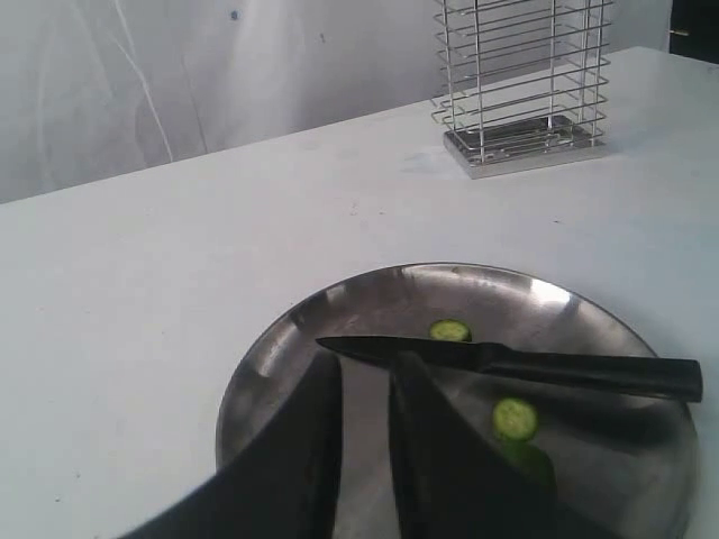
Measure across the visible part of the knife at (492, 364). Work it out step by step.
Actual size ≈ 20.8 cm
Edge pixels: (332, 351), (702, 382)
Size in the image = √((702 - 332)² + (382 - 351)²) = 371 px
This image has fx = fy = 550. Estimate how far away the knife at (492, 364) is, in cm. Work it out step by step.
Depth = focal length × actual size / size in the image = 550 × 20.8 / 371 = 30.8 cm
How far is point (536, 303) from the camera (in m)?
0.381
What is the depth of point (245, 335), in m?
0.394
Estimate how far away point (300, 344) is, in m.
0.375
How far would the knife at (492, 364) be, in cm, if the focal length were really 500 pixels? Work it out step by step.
Depth = focal length × actual size / size in the image = 500 × 20.8 / 371 = 28.0 cm
